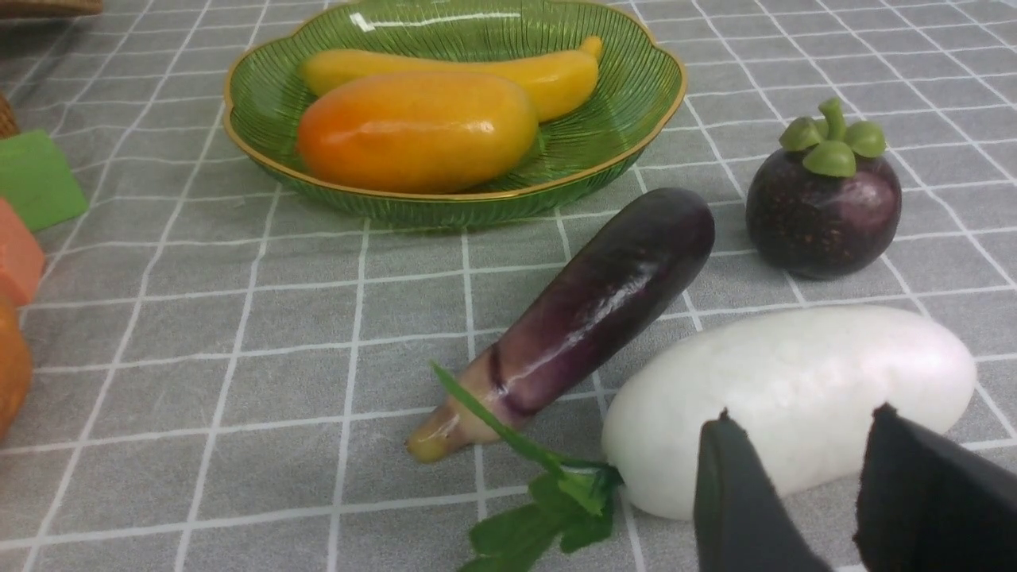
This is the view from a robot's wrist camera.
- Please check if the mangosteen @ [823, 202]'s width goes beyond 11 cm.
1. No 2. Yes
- 1. No
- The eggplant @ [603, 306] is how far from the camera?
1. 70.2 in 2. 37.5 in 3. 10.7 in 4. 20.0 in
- 3. 10.7 in
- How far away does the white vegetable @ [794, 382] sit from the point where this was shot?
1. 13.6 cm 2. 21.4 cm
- 2. 21.4 cm
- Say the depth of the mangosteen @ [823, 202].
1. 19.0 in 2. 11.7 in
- 2. 11.7 in
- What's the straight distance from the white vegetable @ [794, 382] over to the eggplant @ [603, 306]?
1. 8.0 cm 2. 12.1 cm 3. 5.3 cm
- 1. 8.0 cm
